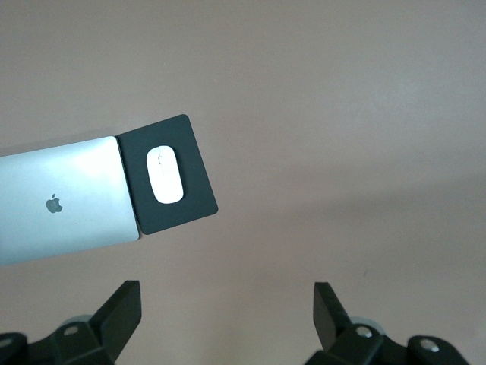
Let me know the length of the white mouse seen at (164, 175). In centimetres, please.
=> 11.2 cm
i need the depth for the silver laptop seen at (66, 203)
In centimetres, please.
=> 57.3 cm
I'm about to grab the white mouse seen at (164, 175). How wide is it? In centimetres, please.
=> 5.8 cm
